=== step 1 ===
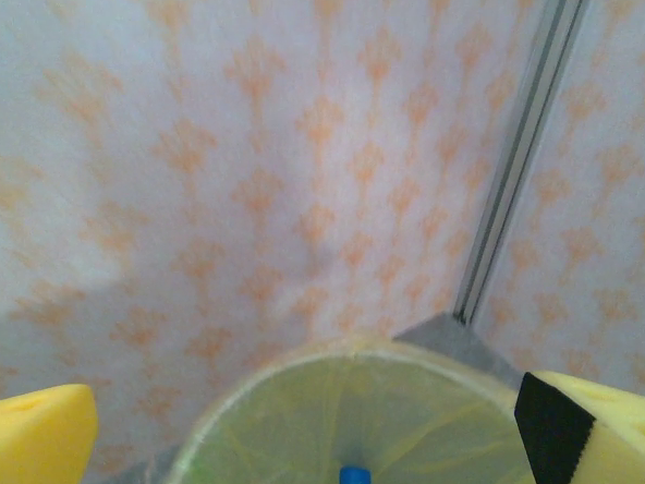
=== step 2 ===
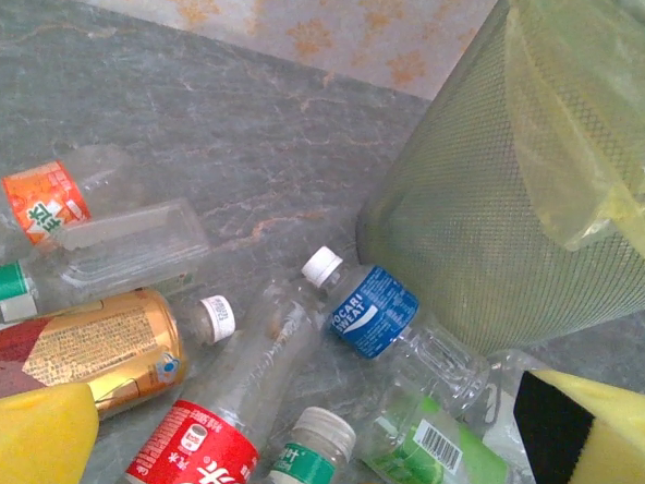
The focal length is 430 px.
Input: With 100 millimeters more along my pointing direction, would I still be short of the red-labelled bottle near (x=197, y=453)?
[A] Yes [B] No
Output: [B]
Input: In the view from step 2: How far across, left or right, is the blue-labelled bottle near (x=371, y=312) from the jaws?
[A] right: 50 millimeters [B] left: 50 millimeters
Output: [A]
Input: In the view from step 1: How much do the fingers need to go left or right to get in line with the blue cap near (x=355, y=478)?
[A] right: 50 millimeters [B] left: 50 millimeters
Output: [A]
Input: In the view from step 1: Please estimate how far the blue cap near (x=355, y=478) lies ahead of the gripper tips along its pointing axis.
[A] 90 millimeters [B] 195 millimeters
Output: [B]
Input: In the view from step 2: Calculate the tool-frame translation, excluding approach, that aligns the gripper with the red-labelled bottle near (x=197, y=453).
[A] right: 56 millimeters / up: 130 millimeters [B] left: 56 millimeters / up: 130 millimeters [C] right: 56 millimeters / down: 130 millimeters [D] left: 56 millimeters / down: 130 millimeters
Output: [D]
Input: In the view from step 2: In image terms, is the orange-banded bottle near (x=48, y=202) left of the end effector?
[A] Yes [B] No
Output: [A]
